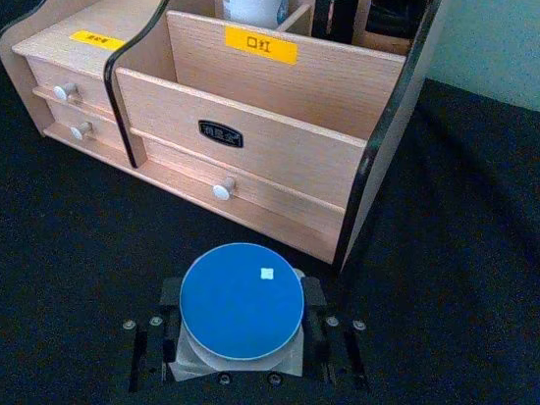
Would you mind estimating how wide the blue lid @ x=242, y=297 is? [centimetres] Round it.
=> 4 cm
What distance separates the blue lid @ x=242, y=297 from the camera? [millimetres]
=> 141 mm
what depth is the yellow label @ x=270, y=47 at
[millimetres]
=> 238 mm
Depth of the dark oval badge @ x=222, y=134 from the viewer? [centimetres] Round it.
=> 23 cm
